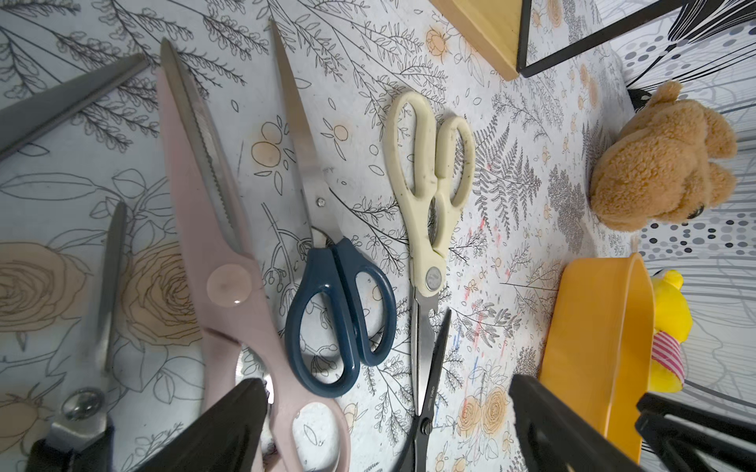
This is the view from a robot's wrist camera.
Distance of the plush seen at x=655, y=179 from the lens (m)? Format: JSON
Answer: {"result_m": 0.315}
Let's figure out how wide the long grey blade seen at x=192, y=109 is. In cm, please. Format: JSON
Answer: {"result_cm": 1.1}
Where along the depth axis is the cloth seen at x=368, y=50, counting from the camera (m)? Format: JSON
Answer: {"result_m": 0.156}
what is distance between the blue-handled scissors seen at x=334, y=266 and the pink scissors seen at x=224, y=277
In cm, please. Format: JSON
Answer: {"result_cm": 4.7}
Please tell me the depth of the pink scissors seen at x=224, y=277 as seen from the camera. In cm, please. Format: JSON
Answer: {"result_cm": 10.6}
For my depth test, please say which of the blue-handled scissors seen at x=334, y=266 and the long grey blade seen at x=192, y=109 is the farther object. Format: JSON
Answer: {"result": "blue-handled scissors"}
